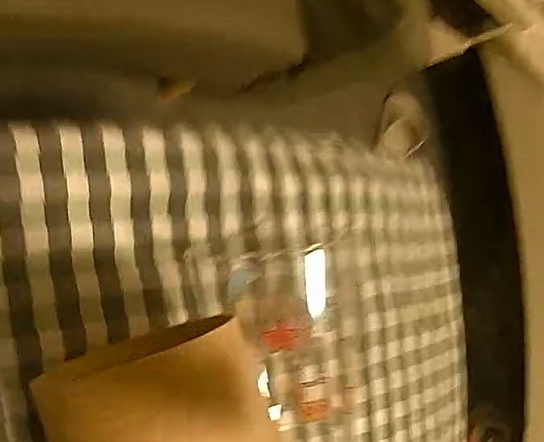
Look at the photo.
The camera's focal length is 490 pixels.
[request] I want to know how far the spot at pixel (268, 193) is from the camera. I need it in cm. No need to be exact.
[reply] It's 26cm away.
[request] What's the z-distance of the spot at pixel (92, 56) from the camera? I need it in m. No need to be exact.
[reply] I'd say 0.53m.
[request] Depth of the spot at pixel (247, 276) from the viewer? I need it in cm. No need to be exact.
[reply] Approximately 24cm.
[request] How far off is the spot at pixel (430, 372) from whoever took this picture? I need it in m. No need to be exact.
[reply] 0.33m from the camera.
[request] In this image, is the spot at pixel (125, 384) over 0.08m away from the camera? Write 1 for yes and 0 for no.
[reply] 1
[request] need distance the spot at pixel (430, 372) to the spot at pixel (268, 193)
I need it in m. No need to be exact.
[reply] Just about 0.18m.
